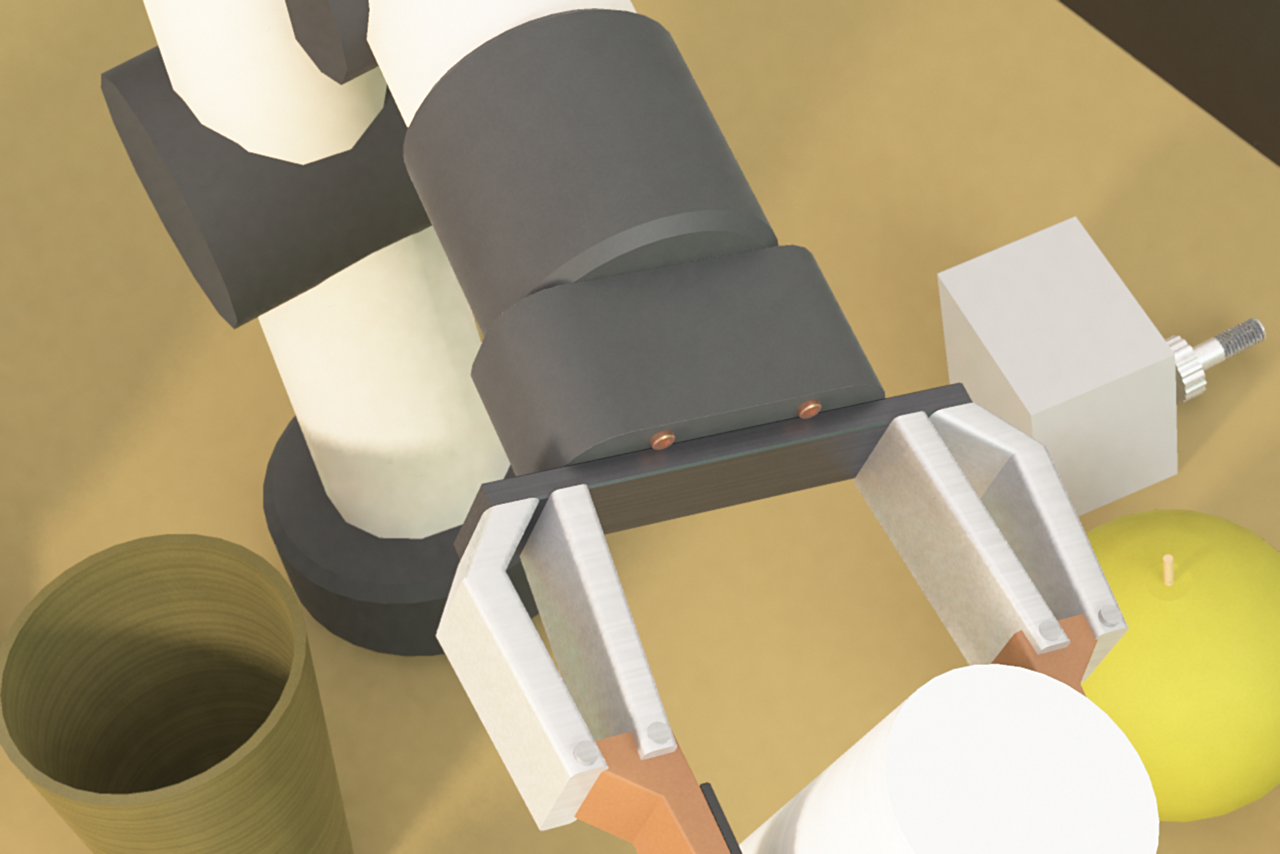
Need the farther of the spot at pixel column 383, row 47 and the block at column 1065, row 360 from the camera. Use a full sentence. As for the spot at pixel column 383, row 47 and the block at column 1065, row 360, the farther away is the block at column 1065, row 360.
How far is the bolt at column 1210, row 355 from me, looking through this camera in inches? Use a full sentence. The distance from the camera to the bolt at column 1210, row 355 is 34.8 inches.
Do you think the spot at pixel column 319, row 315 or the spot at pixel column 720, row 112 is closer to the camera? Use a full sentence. Of the spot at pixel column 319, row 315 and the spot at pixel column 720, row 112, the one in front from the camera's view is the spot at pixel column 319, row 315.
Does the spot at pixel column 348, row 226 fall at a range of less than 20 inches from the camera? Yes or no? No.
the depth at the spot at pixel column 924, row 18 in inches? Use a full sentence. The estimated depth of the spot at pixel column 924, row 18 from the camera is 39.7 inches.
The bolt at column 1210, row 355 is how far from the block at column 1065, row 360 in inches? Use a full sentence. The segment joining the block at column 1065, row 360 and the bolt at column 1210, row 355 has a length of 2.7 inches.
